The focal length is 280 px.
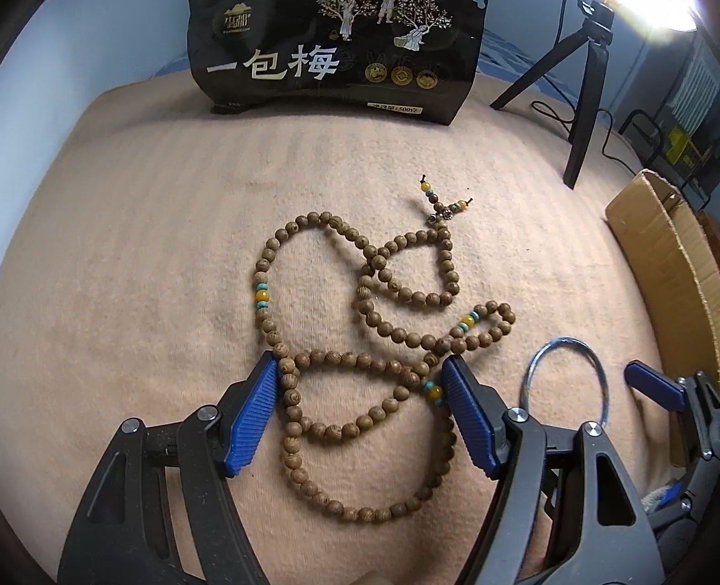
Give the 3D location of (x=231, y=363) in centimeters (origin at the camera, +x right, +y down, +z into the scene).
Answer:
(-5.5, 3.1, 10.9)

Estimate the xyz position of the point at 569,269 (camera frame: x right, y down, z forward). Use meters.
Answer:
(0.138, -0.014, 0.149)

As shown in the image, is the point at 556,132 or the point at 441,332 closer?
the point at 441,332

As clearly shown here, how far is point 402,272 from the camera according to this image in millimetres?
136

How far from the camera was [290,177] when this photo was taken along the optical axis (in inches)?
6.22

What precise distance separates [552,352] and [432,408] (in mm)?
75

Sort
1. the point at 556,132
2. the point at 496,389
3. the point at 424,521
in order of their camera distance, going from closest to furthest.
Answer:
the point at 424,521 → the point at 496,389 → the point at 556,132

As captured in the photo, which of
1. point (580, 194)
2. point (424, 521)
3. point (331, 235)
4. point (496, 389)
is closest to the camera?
point (424, 521)

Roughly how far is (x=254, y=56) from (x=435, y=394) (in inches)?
10.02

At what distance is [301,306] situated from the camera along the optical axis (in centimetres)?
12.4

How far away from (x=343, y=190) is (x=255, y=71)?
0.440 feet

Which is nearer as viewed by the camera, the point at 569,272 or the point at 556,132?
the point at 569,272

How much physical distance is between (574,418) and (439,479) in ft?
0.270

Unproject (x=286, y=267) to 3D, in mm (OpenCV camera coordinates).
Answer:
(-35, -12, 131)

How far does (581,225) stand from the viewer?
0.171 metres

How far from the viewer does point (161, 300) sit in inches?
4.60

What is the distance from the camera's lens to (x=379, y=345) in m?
0.119

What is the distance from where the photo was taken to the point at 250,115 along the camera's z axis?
0.189m

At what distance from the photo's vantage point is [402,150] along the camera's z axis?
17.9 cm

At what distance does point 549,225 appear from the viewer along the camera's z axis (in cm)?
16.4

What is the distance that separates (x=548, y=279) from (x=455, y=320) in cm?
7.3

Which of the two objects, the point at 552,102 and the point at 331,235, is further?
the point at 552,102

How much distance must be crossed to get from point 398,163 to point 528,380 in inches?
5.96
